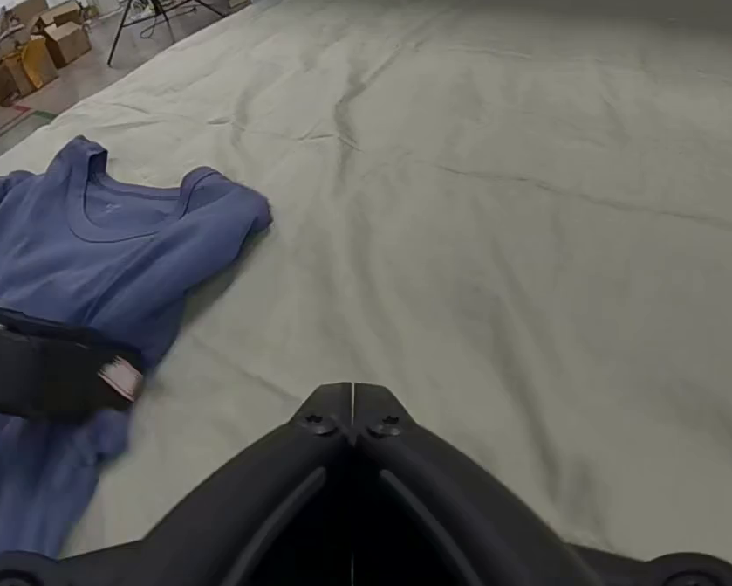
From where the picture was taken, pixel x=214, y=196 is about 35.4 cm away.
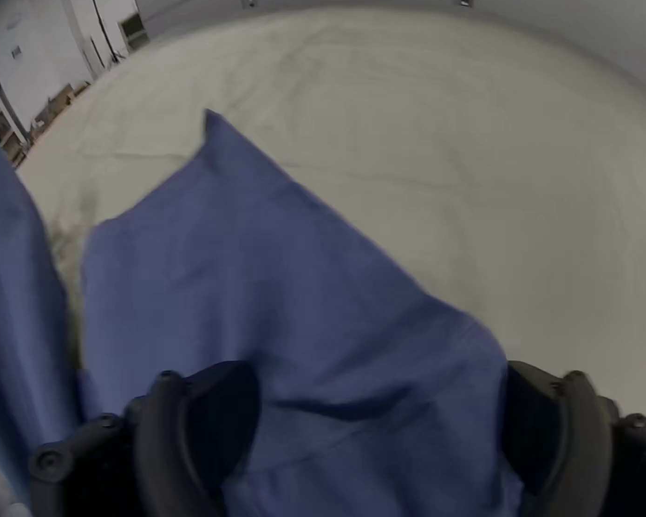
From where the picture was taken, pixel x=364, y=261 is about 10.7 cm away.
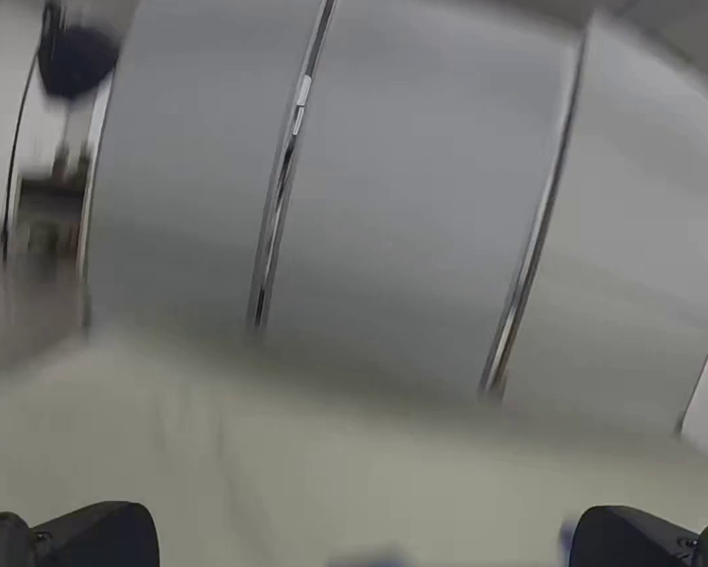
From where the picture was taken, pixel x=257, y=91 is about 140.1 cm away.
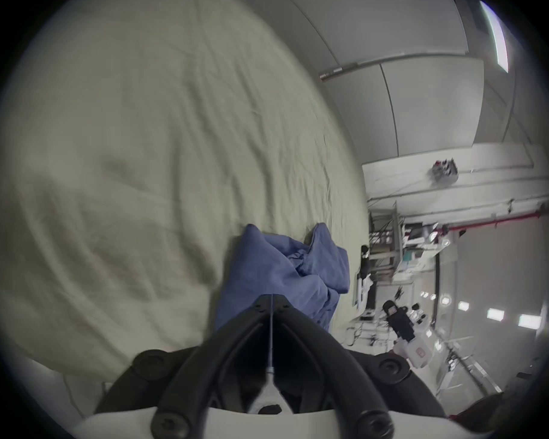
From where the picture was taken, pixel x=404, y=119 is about 111.7 cm away.
